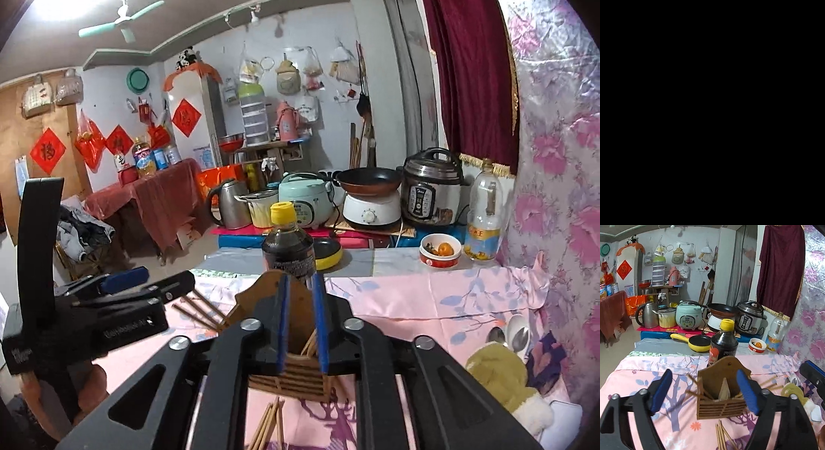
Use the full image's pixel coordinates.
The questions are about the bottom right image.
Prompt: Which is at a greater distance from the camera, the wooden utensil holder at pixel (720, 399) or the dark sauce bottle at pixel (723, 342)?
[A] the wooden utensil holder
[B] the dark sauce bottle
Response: B

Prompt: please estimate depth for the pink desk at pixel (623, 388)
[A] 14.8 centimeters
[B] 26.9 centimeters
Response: B

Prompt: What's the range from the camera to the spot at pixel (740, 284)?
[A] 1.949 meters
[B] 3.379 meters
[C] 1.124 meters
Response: A

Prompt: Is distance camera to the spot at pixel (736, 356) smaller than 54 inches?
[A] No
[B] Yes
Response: B

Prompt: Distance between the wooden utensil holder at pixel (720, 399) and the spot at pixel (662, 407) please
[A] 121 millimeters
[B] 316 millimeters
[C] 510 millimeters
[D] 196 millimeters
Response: D

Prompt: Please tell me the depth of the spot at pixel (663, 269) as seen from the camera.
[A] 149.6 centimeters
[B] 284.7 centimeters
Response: A

